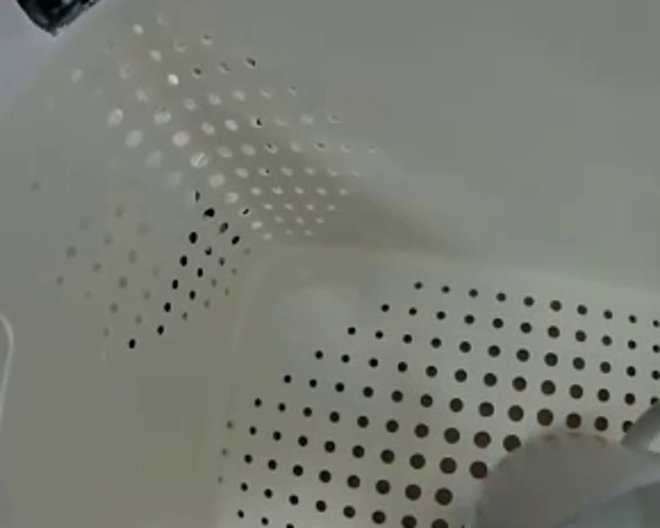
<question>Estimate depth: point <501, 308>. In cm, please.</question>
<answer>17.7 cm.</answer>
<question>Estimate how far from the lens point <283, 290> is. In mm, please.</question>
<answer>230 mm.</answer>
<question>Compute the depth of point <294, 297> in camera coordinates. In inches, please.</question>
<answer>8.9 in.</answer>
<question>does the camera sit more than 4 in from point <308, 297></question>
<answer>Yes.</answer>
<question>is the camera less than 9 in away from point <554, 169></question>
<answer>Yes.</answer>
